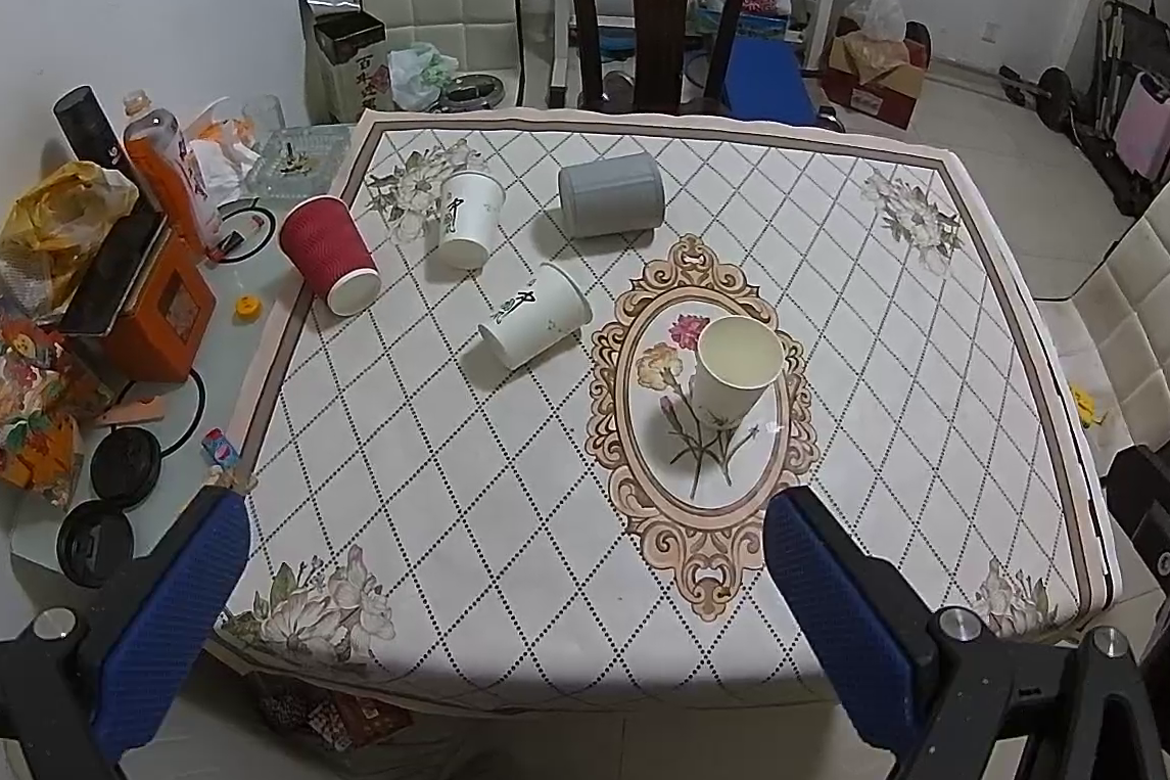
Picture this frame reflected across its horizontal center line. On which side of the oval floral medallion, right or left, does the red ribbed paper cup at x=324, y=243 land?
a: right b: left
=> b
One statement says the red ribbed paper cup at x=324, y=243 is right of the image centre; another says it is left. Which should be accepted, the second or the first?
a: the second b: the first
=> a
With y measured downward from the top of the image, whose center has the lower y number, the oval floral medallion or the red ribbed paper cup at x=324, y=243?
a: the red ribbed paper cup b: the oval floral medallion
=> a
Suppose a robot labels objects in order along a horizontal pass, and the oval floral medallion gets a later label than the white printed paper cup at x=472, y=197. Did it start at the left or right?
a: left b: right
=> a
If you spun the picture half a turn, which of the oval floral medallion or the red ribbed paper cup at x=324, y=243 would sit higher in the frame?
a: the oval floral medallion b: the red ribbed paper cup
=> a
